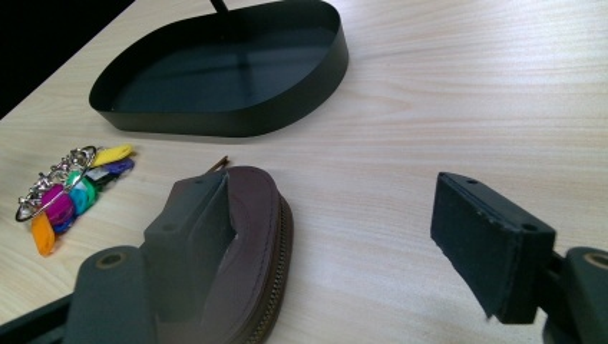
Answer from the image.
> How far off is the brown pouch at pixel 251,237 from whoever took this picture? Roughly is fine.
Seen from the camera, the brown pouch at pixel 251,237 lies at a depth of 16cm.
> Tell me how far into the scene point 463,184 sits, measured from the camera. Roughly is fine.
From where the picture was taken, point 463,184 is about 9cm away.
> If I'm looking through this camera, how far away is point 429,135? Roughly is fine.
Point 429,135 sits 19cm from the camera.
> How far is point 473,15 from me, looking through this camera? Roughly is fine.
As far as I can tell, point 473,15 is 25cm from the camera.
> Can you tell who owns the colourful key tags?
No, I can't tell from a photo.
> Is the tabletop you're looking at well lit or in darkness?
It's well lit.
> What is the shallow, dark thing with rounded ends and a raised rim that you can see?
It looks like an empty black tray.
